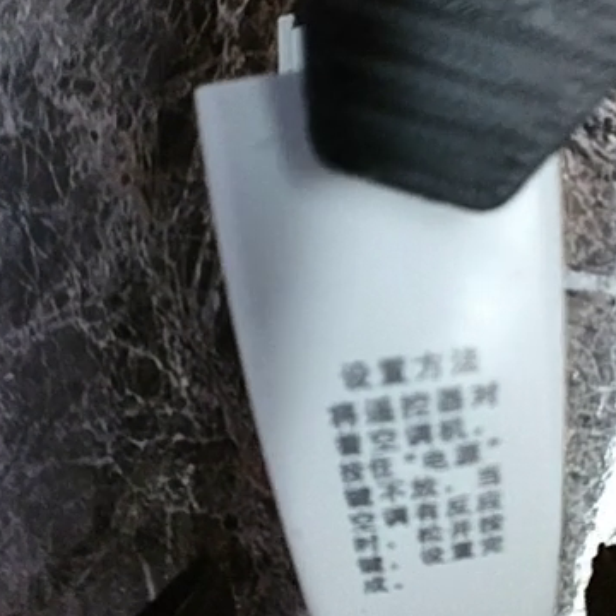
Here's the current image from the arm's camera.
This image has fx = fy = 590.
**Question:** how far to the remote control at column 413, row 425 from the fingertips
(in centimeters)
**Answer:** 5.9 centimeters

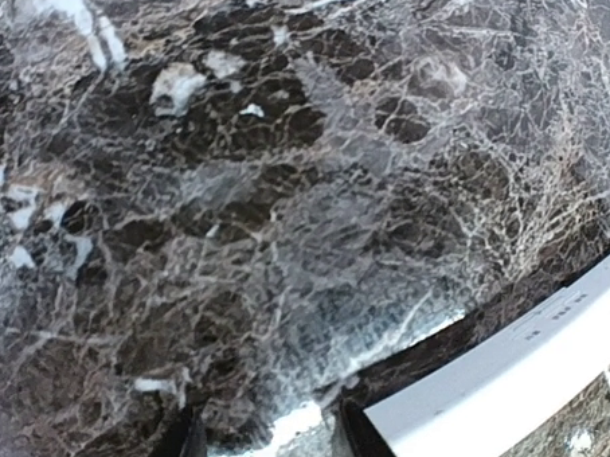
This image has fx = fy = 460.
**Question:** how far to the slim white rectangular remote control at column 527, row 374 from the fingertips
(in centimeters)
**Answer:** 8.0 centimeters

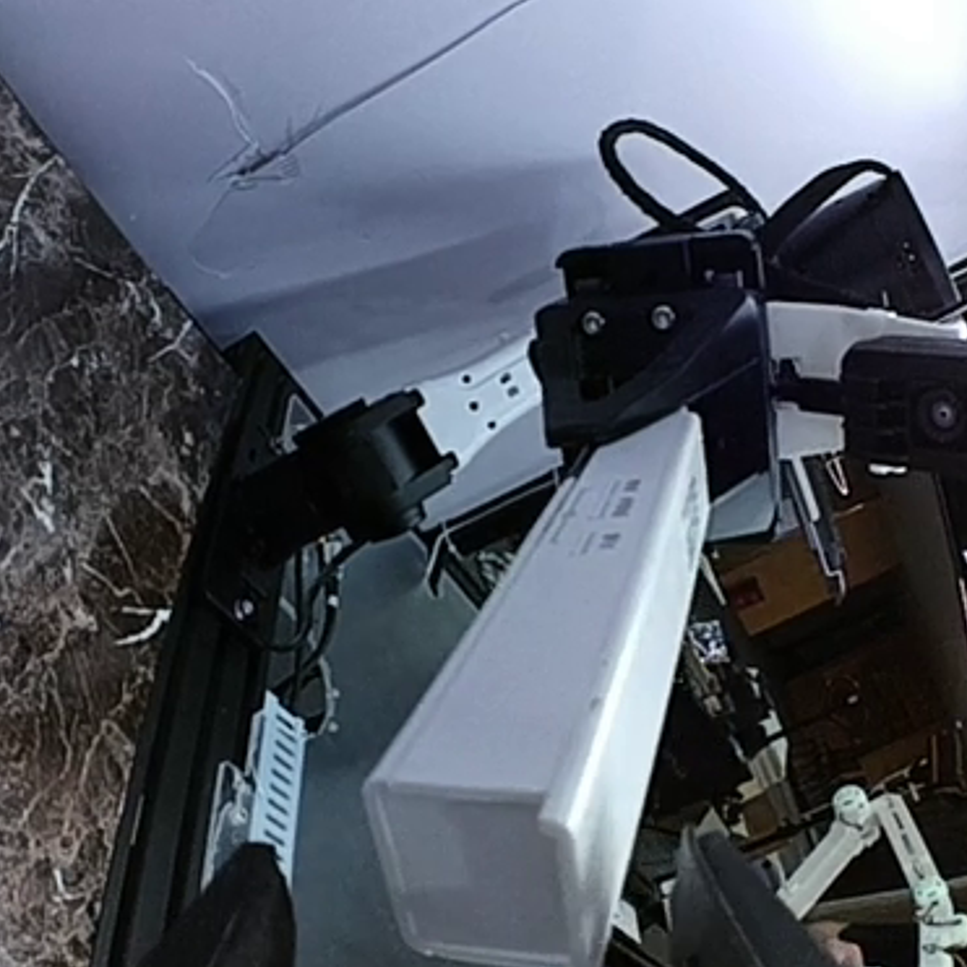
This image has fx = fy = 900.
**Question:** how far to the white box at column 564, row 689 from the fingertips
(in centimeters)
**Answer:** 2.5 centimeters

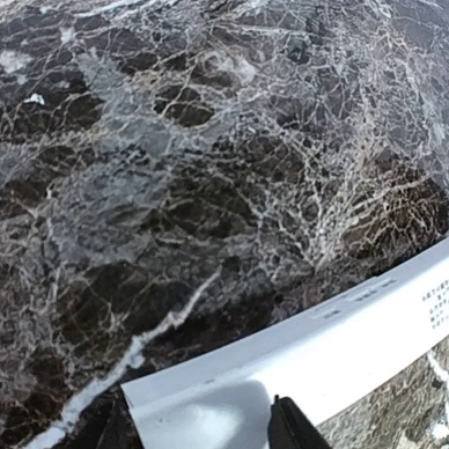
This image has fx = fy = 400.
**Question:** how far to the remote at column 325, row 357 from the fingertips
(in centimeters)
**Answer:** 4.0 centimeters

